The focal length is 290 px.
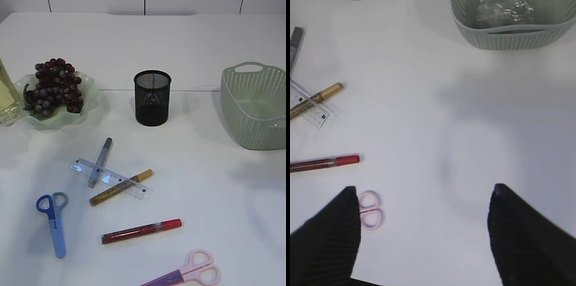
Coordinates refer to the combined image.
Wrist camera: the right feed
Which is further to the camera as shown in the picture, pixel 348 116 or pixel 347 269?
pixel 348 116

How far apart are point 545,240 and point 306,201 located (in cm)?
43.9

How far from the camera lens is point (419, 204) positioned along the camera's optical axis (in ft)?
1.364

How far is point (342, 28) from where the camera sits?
46.7cm

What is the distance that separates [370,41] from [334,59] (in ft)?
0.215

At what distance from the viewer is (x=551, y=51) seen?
397 mm

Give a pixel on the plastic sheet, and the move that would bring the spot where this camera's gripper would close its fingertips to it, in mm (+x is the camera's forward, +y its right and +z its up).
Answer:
[502, 11], offset (272, 97, 200)

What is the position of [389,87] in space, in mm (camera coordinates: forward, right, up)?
(441, -66, 84)

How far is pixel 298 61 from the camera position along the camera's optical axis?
479 mm

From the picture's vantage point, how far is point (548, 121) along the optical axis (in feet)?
1.278

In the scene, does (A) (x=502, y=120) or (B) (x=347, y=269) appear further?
(A) (x=502, y=120)

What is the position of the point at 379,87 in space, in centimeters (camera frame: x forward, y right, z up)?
(44.5, -8.3, 8.6)

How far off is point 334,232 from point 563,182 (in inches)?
13.78

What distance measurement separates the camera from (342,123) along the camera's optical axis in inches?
17.79

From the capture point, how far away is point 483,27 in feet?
1.315

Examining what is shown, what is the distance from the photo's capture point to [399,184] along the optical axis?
0.424 m

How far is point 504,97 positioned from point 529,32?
0.325 ft

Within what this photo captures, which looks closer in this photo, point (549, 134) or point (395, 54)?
point (549, 134)
